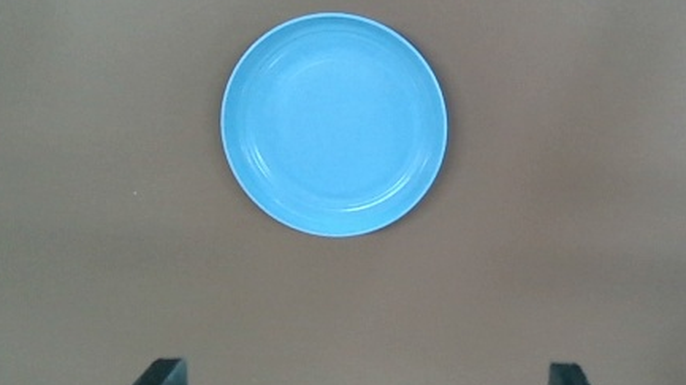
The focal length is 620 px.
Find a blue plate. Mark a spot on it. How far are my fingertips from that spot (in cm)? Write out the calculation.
Where the fingertips would meet: pixel (373, 377), depth ≈ 16.4 cm
Blue plate: pixel (335, 108), depth ≈ 55.6 cm
Forward = object depth − fingertip depth = 55.6 − 16.4 = 39.2 cm
Right of the fingertips ≈ -6.1 cm
Down from the fingertips ≈ -10.1 cm
Total distance = √(forward² + right² + down²) = √(39.2² + (-6.1)² + (-10.1)²) = 40.9 cm
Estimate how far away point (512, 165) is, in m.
0.566
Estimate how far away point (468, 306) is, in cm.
59.4
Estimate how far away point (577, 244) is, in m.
0.579
